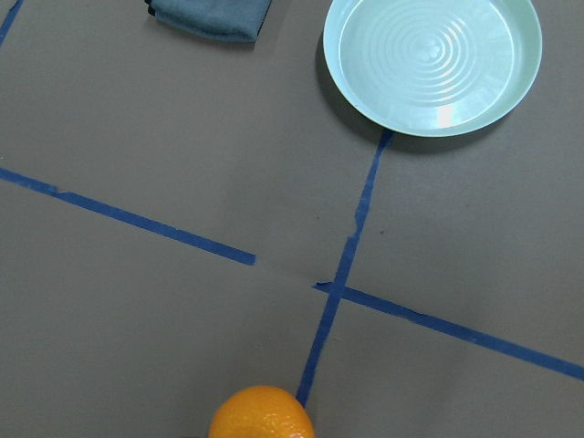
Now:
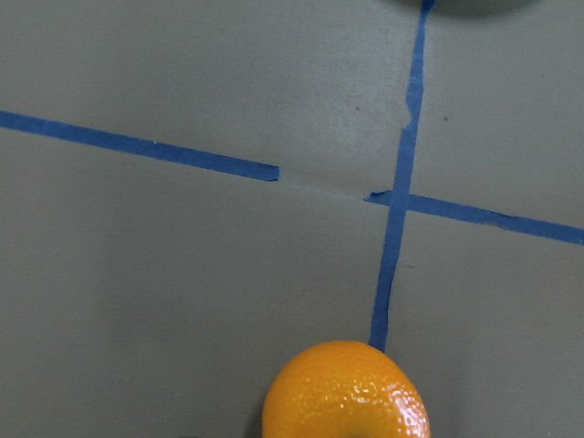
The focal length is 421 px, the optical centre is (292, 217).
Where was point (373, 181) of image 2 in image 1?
[320, 273]
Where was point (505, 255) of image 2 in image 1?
[409, 342]
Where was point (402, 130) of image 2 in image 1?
[348, 238]
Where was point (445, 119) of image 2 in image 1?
[382, 232]
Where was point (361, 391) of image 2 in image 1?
[266, 423]
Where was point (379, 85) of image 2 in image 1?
[336, 202]
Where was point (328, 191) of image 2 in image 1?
[287, 277]
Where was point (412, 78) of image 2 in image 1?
[362, 199]
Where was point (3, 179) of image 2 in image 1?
[81, 243]
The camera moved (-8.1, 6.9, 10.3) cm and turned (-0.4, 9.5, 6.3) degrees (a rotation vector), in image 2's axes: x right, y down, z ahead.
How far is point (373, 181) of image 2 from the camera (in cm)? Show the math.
Match in image 1: (320, 273)
Lens distortion: small
With the camera's turn undone = (320, 273) rotated by (0.4, -9.5, -6.3) degrees = (256, 271)
Disparity in x = 256 - 373 = -117 px
Pixels from centre = 256 - 292 = -36 px
Depth = (focal length * move right - pixels from centre * move ahead) / disparity = (421 * (-8.1) - (-36) * 10.3) / (-117) = (-3410.1 - (-370.8)) / (-117) = -3039.3 / (-117) = 26.0 cm
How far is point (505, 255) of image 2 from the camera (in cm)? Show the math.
Match in image 1: (409, 342)
Lens distortion: small
With the camera's turn undone = (409, 342) rotated by (0.4, -9.5, -6.3) degrees = (349, 325)
Disparity in x = 349 - 505 = -156 px
Pixels from centre = 349 - 292 = 57 px
Depth = (focal length * move right - pixels from centre * move ahead) / disparity = (421 * (-8.1) - 57 * 10.3) / (-156) = (-3410.1 - 587.1) / (-156) = -3997.2 / (-156) = 25.6 cm
